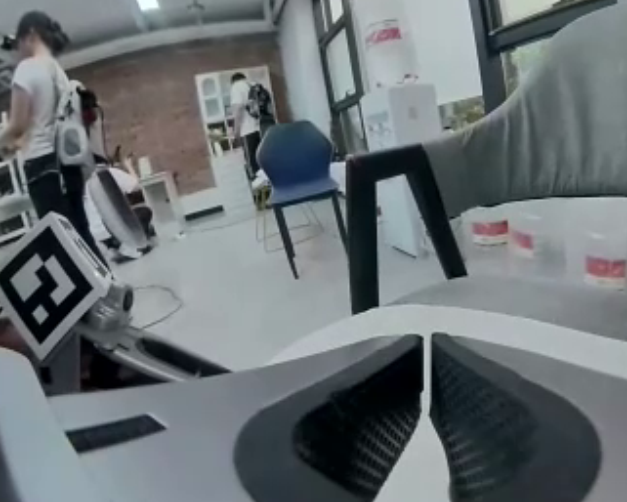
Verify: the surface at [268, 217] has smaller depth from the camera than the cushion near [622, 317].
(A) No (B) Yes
A
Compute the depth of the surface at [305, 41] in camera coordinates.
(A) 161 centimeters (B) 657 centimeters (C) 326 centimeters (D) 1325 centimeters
C
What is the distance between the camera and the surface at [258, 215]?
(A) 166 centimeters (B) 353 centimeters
B
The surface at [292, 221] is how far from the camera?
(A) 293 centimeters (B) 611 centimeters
A
